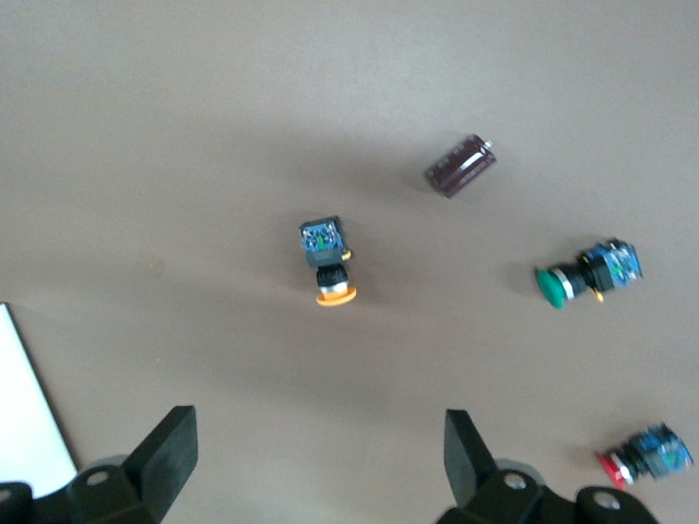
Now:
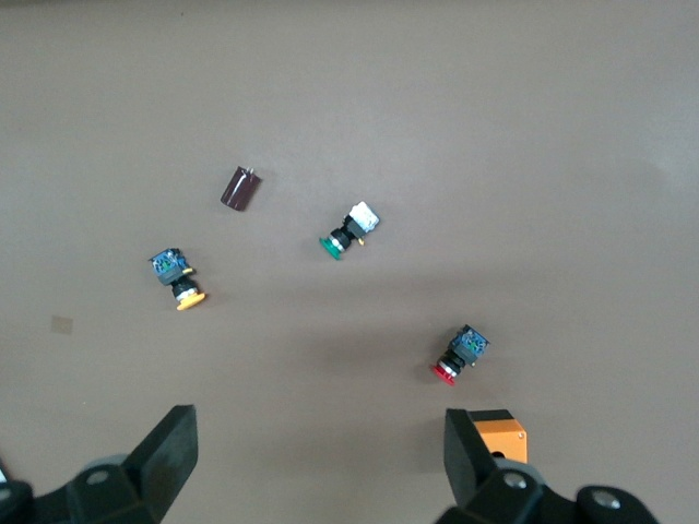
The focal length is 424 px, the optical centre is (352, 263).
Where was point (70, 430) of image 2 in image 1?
[133, 383]
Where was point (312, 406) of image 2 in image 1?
[434, 448]
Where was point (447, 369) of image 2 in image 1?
[622, 469]
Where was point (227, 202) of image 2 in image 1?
[438, 183]
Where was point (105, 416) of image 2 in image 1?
[179, 382]
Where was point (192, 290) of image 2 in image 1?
[344, 285]
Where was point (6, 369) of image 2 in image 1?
[68, 292]
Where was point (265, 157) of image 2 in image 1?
[511, 130]
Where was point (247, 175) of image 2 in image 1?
[484, 154]
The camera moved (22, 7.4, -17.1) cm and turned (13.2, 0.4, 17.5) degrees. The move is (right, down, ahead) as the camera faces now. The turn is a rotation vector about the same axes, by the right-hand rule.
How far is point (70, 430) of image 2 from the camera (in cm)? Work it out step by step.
Match in image 1: (133, 383)
Lens distortion: small
Without the rotation = (133, 383) rotated by (-13.2, -0.4, -17.5) degrees = (171, 569)
Disparity in y = 569 - 430 = 139 px
Pixels from centre = 569 - 263 = 306 px
Depth = (focal length * move down - pixels from centre * move ahead) / disparity = (424 * 7.4 - 306 * (-17.1)) / 139 = (3137.6 - (-5232.6)) / 139 = 8370.2 / 139 = 60.2 cm
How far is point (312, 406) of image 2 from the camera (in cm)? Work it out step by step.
Match in image 1: (434, 448)
Lens distortion: small
Without the rotation = (434, 448) rotated by (-13.2, -0.4, -17.5) degrees = (516, 538)
Disparity in x = 516 - 312 = 204 px
Pixels from centre = 516 - 352 = 164 px
Depth = (focal length * move right - pixels from centre * move ahead) / disparity = (424 * 22 - 164 * (-17.1)) / 204 = (9328 - (-2804.4)) / 204 = 12132.4 / 204 = 59.5 cm
